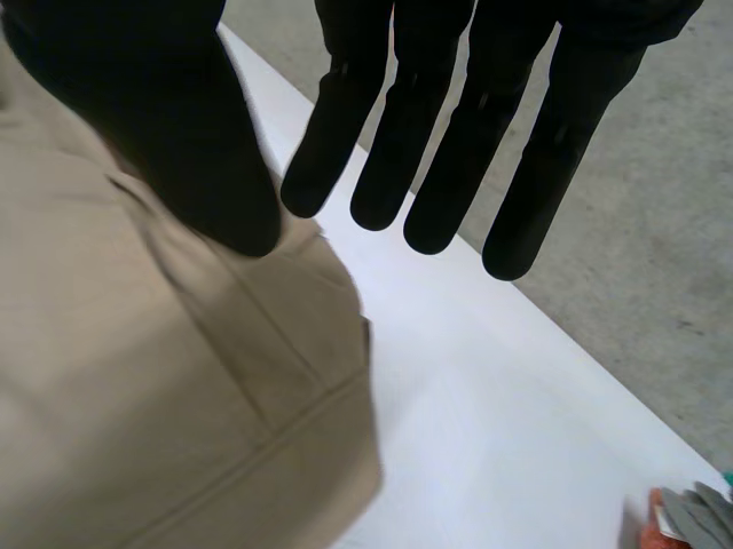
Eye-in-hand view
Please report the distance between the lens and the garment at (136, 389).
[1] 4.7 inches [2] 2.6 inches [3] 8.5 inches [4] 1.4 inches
3
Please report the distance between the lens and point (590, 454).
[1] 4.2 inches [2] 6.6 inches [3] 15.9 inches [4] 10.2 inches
3
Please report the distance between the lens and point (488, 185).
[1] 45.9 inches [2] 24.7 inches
2
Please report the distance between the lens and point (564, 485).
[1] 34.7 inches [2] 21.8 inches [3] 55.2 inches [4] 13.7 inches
4
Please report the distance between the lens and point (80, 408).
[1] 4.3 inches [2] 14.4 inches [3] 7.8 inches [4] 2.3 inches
3
